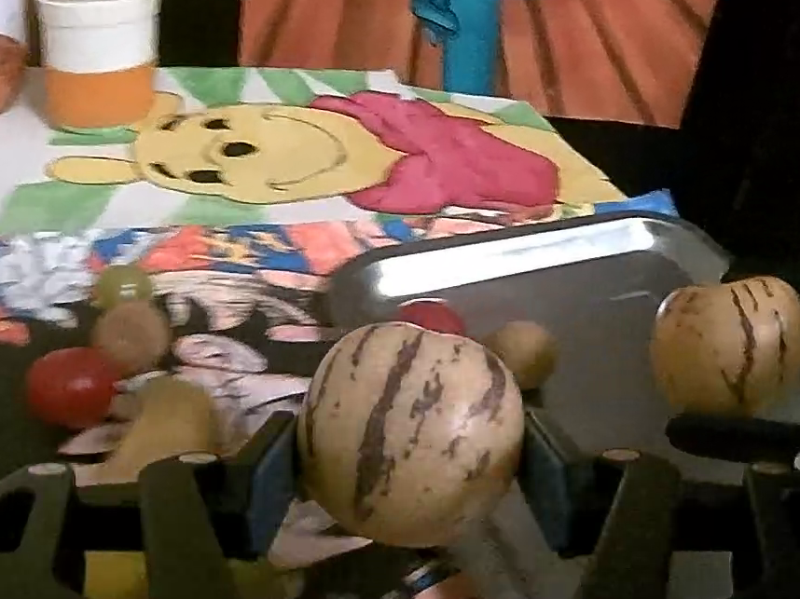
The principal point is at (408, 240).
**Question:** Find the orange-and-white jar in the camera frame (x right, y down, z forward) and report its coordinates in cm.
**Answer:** [-19.4, -15.6, 38.5]

